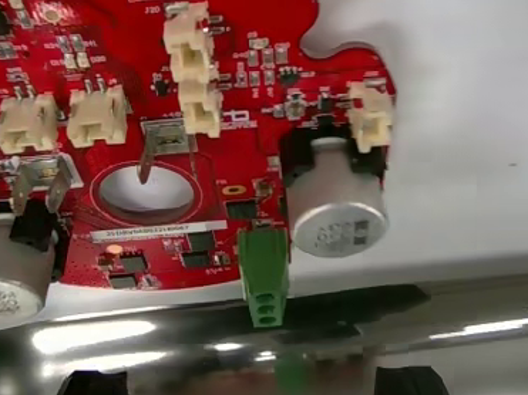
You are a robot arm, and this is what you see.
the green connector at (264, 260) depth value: 11 cm
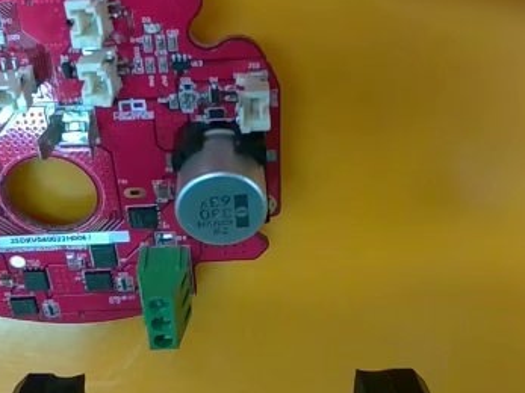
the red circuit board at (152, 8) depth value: 10 cm
